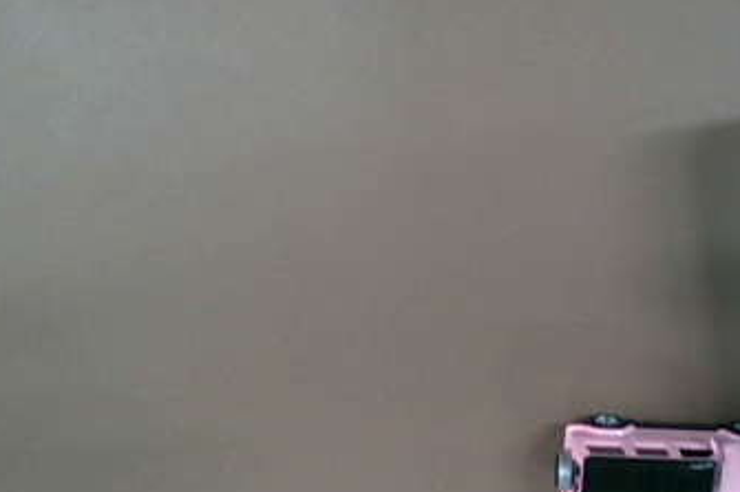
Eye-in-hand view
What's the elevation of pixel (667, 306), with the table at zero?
Its height is 0.0 inches.
